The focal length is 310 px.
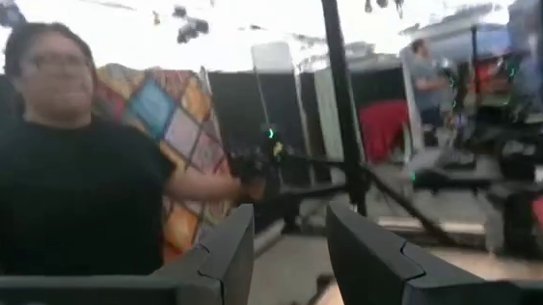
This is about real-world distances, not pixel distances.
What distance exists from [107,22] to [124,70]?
421 mm

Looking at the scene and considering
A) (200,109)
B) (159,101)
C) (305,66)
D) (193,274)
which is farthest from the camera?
(305,66)

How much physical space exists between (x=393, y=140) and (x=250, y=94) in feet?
5.348

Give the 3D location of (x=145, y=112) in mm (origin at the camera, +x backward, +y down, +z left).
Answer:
(-2182, -282, 892)

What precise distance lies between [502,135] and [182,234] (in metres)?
2.153

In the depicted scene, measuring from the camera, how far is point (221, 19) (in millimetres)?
3084

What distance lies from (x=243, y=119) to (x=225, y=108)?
0.273 meters

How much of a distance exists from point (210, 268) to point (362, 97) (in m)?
4.021

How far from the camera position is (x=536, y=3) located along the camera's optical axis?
961 mm

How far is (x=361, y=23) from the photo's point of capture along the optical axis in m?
3.731

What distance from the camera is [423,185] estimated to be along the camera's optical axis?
48.34 inches

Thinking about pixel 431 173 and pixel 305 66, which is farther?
pixel 305 66

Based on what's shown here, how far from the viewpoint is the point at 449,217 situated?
97.7cm

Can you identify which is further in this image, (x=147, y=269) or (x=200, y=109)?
(x=200, y=109)

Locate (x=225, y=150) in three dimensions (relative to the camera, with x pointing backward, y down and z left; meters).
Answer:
(-2.867, -0.021, 0.427)

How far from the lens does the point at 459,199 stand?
1131mm

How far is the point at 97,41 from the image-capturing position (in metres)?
2.108

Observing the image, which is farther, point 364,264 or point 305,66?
point 305,66

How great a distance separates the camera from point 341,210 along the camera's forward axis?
0.098 meters

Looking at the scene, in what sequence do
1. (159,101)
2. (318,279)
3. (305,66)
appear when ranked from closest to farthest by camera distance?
(318,279)
(159,101)
(305,66)

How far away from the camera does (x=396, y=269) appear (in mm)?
63

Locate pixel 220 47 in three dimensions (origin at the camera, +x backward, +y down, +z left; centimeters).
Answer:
(-303.0, -100.9, 49.6)

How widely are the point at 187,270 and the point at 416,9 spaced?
13.325ft
